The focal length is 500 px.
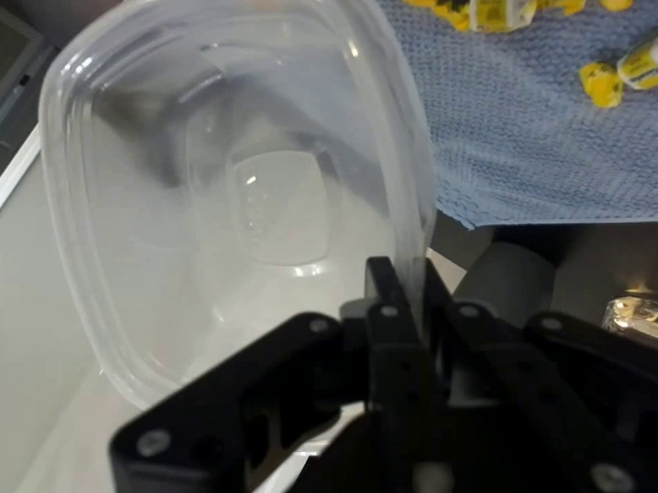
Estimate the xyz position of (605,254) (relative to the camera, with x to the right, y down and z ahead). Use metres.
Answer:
(0.206, 0.006, 0.381)

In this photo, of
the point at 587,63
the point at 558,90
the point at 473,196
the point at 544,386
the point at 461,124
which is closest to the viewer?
the point at 544,386

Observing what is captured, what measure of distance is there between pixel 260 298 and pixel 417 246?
0.104m

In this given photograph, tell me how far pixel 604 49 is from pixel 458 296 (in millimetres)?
293

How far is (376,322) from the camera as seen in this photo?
0.409 ft

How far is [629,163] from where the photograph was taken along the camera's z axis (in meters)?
0.263

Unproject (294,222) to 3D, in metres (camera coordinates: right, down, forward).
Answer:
(-0.016, -0.011, 0.226)

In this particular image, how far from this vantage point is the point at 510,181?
0.343 metres

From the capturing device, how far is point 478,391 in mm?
109

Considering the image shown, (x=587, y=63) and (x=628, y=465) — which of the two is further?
(x=587, y=63)

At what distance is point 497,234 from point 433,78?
21.2 centimetres

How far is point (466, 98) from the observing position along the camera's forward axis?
0.913ft

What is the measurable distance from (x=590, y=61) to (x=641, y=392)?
157 mm

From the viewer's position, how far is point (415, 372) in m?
0.097

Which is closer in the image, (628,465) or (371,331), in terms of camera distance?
(628,465)

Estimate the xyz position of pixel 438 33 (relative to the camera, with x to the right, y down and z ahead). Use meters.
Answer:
(0.052, -0.101, 0.242)

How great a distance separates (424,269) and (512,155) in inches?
7.38

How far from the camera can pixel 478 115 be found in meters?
0.288

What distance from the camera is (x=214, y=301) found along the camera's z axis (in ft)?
0.775

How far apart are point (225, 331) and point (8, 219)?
962 mm

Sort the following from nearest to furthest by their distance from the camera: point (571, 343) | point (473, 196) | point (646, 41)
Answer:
point (571, 343) < point (646, 41) < point (473, 196)

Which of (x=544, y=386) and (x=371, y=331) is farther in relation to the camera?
(x=371, y=331)

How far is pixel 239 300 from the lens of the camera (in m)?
0.238
